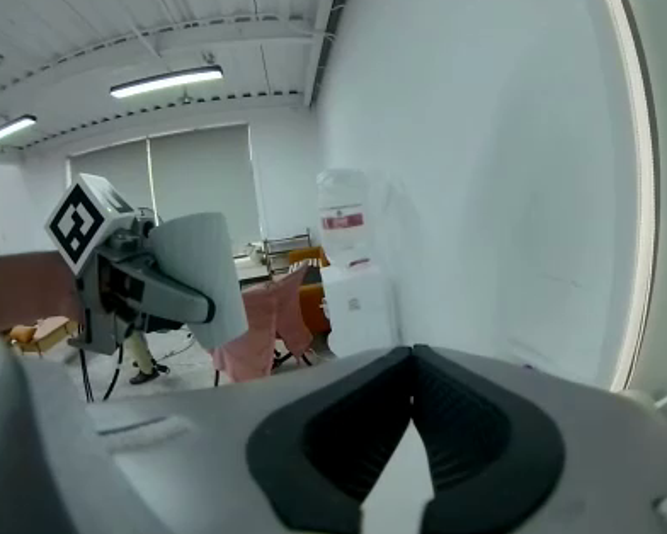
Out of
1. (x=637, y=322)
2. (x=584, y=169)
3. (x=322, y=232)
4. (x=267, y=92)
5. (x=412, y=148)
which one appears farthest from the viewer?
(x=267, y=92)

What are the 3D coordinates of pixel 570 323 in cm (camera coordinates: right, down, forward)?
(44.2, 13.6, 36.4)

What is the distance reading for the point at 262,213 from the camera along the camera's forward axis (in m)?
4.37

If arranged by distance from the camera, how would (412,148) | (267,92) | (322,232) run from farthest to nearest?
(267,92) > (322,232) > (412,148)

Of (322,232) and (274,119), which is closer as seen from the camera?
(322,232)

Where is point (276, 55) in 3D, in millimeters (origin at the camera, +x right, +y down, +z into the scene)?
(-860, -2482, 2566)

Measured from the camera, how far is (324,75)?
269.8cm

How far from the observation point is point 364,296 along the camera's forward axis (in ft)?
4.14

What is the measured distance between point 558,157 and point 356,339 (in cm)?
119.2

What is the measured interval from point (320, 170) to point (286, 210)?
0.88m

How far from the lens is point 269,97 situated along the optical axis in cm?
395.6

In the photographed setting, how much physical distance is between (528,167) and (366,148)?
119.9 cm

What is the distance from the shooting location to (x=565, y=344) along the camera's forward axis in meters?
0.38

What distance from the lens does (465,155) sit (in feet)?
1.90

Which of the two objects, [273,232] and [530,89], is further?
[273,232]

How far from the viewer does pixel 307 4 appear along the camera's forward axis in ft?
5.36

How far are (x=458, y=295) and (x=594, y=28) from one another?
0.78 meters

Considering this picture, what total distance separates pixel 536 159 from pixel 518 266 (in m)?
0.25

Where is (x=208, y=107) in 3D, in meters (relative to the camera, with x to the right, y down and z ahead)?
(-2.303, -2.563, 3.916)

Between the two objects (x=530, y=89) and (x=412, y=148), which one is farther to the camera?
(x=412, y=148)

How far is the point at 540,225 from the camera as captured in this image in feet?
1.29

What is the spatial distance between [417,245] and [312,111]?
403.3 centimetres

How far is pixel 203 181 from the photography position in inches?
170.11
